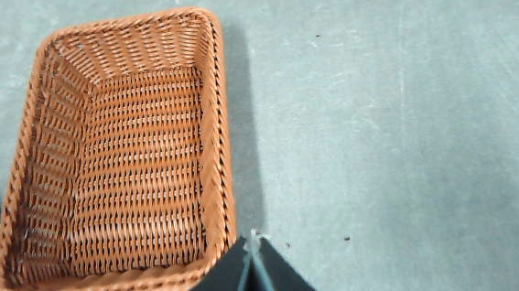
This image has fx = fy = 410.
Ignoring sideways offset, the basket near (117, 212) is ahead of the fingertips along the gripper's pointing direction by 9.2 in.
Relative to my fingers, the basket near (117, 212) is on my left.
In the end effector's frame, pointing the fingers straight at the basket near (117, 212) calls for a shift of 5.1 in left and 4.4 in down.
